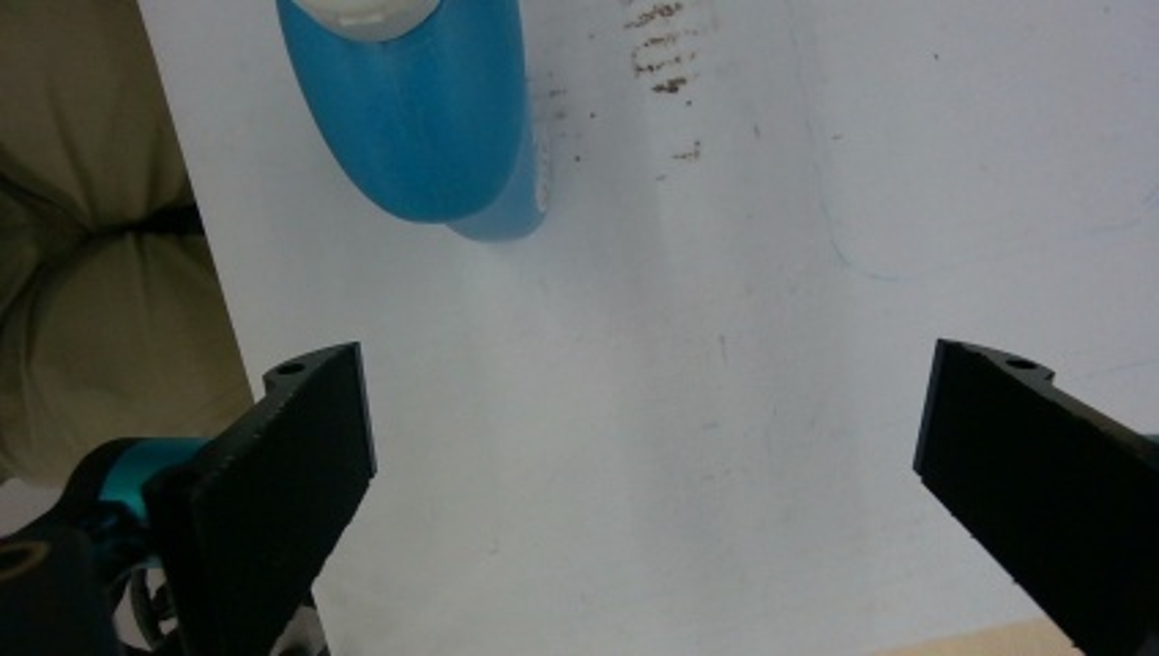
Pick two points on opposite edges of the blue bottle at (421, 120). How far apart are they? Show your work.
Physical span ≈ 4.7 cm
Edges: (315, 120), (528, 120)
Apparent span = 528 − 315 = 213 px
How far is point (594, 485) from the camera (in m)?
0.305
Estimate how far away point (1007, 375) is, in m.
0.080
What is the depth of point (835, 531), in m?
0.309
